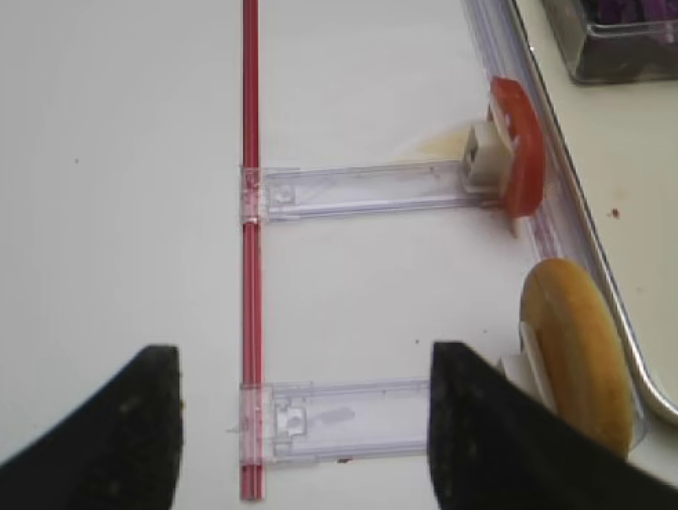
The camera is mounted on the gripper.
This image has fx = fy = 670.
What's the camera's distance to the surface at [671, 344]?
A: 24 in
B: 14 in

B

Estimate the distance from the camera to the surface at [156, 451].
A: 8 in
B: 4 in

B

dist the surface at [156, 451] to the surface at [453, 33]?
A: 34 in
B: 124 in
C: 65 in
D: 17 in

D

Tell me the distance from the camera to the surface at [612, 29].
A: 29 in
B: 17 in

B

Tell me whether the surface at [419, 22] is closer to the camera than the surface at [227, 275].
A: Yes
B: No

B

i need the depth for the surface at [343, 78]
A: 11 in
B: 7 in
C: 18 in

C

